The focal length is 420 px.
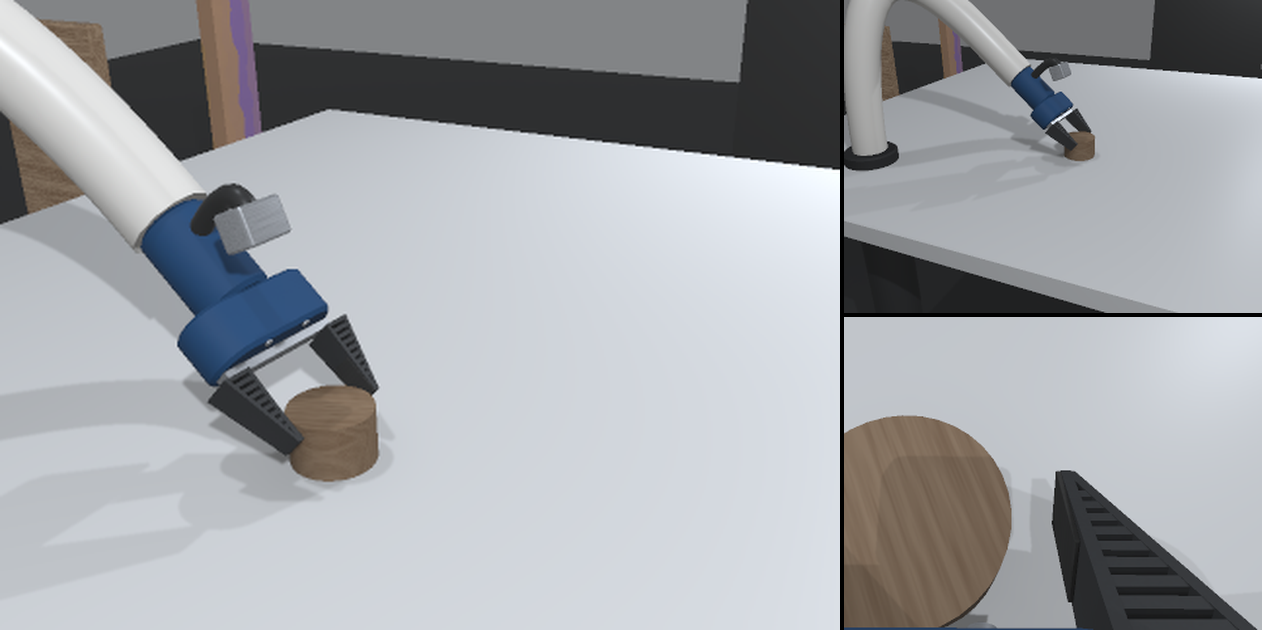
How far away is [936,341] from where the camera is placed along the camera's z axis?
15.8 centimetres

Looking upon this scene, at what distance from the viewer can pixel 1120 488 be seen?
15.1cm

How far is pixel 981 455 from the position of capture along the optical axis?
0.11 meters

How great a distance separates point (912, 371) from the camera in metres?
0.15

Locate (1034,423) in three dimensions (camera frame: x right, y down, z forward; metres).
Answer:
(-0.007, -0.018, 0.153)

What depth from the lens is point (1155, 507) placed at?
0.15 m

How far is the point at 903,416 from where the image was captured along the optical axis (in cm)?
10.9

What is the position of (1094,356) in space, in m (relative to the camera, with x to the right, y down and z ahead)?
(0.015, -0.046, 0.167)

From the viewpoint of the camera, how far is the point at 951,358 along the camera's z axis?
15.6 centimetres

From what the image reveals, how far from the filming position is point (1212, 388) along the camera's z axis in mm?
171

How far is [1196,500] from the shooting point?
0.15 meters

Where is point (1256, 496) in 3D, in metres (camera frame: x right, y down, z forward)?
(0.068, 0.007, 0.159)
